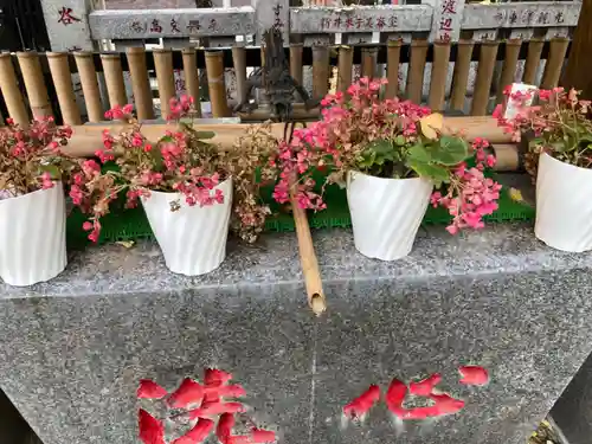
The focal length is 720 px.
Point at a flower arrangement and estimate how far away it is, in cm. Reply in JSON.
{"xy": [387, 153], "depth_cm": 106.2}
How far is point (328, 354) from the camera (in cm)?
122.7
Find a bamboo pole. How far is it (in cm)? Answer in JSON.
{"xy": [230, 134], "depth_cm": 129.7}
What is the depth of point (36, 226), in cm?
103.9
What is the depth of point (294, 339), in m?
1.201
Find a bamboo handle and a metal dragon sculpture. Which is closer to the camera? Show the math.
Bamboo handle: at (308, 261), depth ≈ 108.4 cm
Metal dragon sculpture: at (275, 82), depth ≈ 150.2 cm
Depths: 108.4 < 150.2
Closer to the camera: bamboo handle
